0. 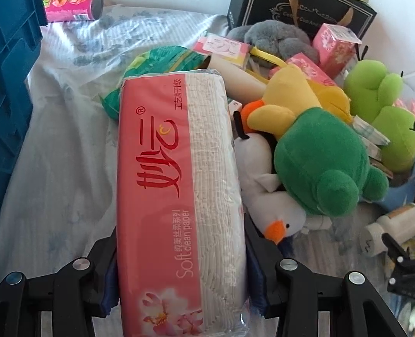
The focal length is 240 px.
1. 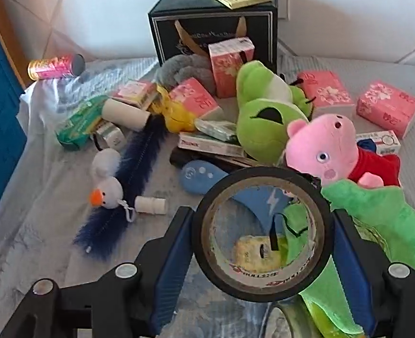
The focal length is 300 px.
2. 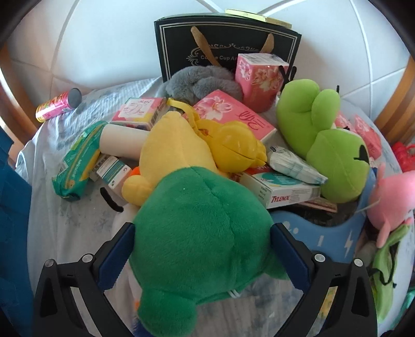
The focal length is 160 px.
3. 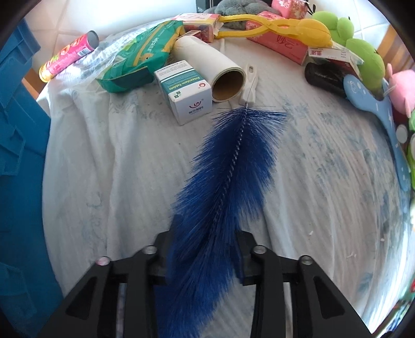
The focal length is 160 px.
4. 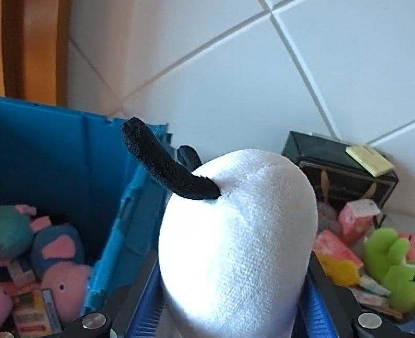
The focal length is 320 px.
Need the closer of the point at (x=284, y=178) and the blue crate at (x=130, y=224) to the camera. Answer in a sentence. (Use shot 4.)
The point at (x=284, y=178) is nearer.

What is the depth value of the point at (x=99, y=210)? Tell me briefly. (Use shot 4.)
Roughly 50.3 centimeters.

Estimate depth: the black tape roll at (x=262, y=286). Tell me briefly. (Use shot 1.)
11.3 centimeters.

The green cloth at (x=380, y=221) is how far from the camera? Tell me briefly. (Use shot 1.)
35.0 centimeters from the camera.

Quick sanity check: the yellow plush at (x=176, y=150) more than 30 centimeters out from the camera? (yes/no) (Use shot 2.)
No

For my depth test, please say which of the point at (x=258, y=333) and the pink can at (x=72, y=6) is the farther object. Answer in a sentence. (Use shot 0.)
The pink can at (x=72, y=6) lies farther out.

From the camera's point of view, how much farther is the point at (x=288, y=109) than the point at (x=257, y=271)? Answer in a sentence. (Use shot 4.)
It's 67.0 centimeters farther away.

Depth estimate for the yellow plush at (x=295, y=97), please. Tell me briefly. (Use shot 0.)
Maybe 24.9 centimeters.

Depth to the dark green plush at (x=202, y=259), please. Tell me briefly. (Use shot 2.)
Looks like 8.0 centimeters.

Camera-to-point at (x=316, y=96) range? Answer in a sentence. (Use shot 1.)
I'd estimate 51.6 centimeters.

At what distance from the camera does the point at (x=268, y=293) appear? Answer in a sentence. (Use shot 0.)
The depth is 7.0 centimeters.

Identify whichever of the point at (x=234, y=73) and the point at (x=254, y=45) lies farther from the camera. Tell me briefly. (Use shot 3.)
Probably the point at (x=254, y=45).

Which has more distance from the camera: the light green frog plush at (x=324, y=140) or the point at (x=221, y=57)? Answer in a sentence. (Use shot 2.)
I think the point at (x=221, y=57).

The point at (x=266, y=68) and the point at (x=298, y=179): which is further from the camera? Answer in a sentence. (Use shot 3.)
My answer is the point at (x=266, y=68).

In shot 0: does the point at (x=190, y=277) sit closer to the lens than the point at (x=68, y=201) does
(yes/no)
Yes

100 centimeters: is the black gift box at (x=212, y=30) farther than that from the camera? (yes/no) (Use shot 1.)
No

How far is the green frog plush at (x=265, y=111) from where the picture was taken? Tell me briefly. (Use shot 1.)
Close to 42.6 centimeters.

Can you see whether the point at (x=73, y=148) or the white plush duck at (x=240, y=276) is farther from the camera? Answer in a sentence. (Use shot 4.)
I think the point at (x=73, y=148).

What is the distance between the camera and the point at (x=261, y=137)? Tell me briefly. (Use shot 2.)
19.0 centimeters, roughly.

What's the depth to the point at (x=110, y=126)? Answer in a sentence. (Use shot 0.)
It's 27.7 centimeters away.

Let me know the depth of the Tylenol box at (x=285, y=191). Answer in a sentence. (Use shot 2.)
The depth is 14.0 centimeters.

